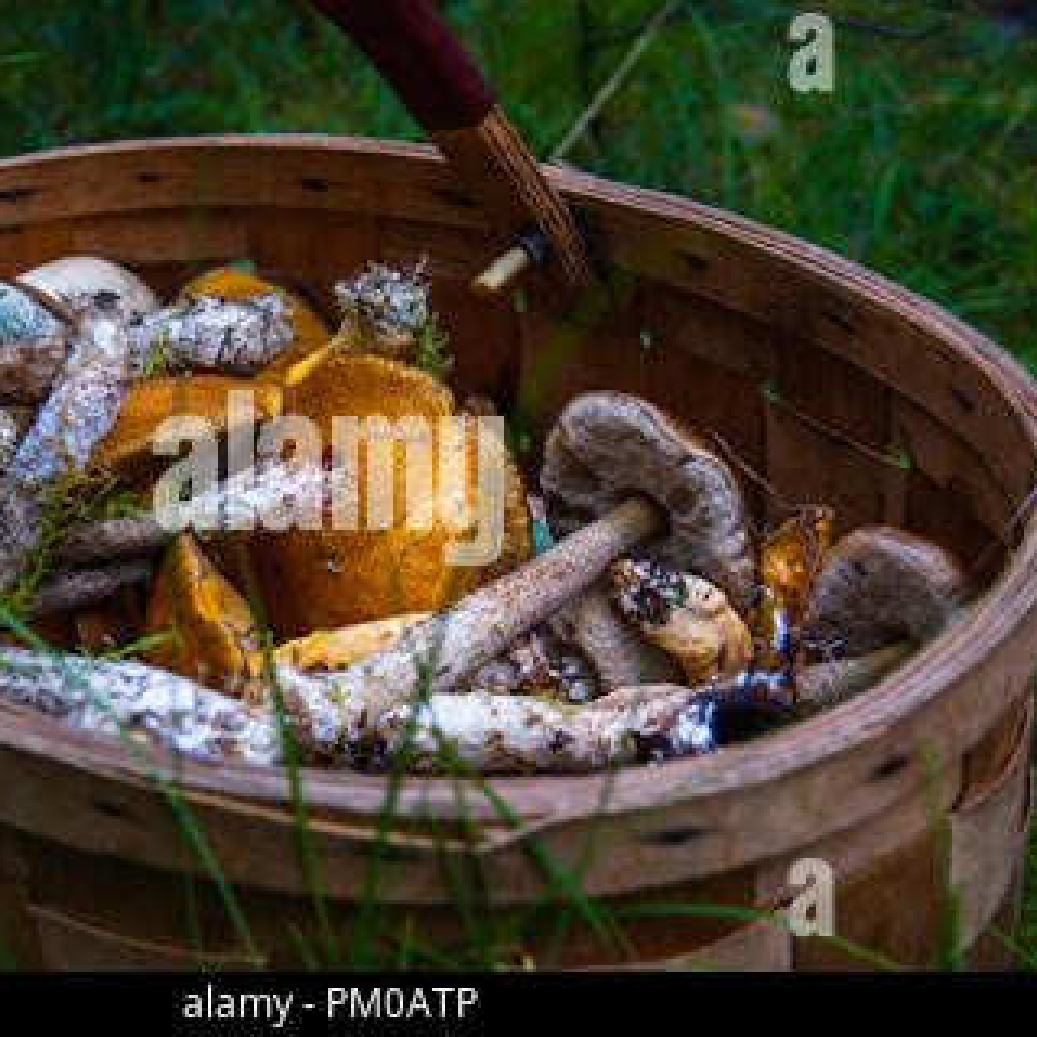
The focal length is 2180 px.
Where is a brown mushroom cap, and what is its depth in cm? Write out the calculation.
Pixel: (658, 472)
Edge pixels: (557, 420), (752, 557)
Span in the image = √((752 − 557)² + (557 − 420)²) = 238 px
Physical span ≈ 6.3 cm
Depth = focal length × physical span / span in the image = 2180 × 6.3 / 238 = 57.7 cm
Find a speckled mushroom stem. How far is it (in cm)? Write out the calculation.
Pixel: (459, 635)
Edge pixels: (297, 736), (661, 511)
Span in the image = √((661 − 297)² + (736 − 511)²) = 428 px
Physical span ≈ 10.8 cm
Depth = focal length × physical span / span in the image = 2180 × 10.8 / 428 = 55.0 cm
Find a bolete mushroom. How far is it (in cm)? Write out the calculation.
Pixel: (391, 479)
Edge pixels: (378, 619), (401, 271)
Span in the image = √((401 − 378)² + (619 − 271)²) = 349 px
Physical span ≈ 9.3 cm
Depth = focal length × physical span / span in the image = 2180 × 9.3 / 349 = 58.1 cm
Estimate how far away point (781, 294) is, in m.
0.618
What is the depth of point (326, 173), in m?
0.711
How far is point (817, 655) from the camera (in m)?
0.554
